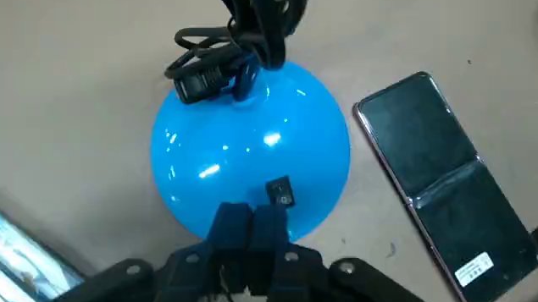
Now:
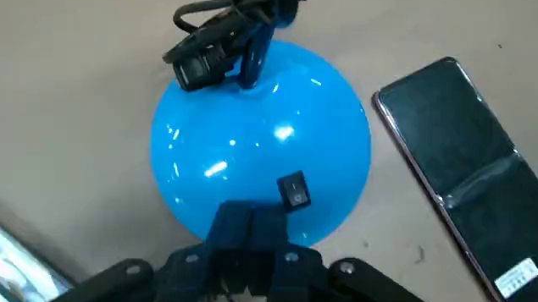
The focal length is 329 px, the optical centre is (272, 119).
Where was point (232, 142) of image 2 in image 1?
[225, 147]
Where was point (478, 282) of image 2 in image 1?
[441, 273]
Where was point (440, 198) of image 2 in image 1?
[411, 199]
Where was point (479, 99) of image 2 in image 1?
[448, 111]
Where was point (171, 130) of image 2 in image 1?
[169, 134]
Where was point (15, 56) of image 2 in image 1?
[23, 64]
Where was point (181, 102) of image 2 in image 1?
[180, 112]
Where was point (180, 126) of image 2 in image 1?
[177, 132]
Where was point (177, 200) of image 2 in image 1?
[173, 198]
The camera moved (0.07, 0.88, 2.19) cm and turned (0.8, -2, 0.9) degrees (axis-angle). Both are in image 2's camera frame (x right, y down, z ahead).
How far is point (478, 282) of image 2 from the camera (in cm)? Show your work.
Match in image 1: (441, 273)
Lens distortion: small
Corrected for the turn = (441, 273) rotated by (-0.8, 2, -0.9) degrees = (460, 279)
Parallax in x = 460 − 478 = -18 px
Pixels from centre = 460 − 272 = 188 px
Depth = (focal length × move right − pixels from centre × move ahead) ÷ parallax = (329 × 0.07 − 188 × 2.19) ÷ (-18) = (23.03 − 411.72) ÷ (-18) = -388.69 ÷ (-18) = 21.6 cm
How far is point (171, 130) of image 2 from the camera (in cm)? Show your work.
Match in image 1: (169, 134)
Lens distortion: small
Corrected for the turn = (169, 134) rotated by (-0.8, 2, -0.9) degrees = (182, 140)
Parallax in x = 182 − 171 = 11 px
Pixels from centre = 182 − 272 = -90 px
Depth = (focal length × move right − pixels from centre × move ahead) ÷ parallax = (329 × 0.07 − (-90) × 2.19) ÷ 11 = (23.03 − (-197.1)) ÷ 11 = 220.13 ÷ 11 = 20.0 cm
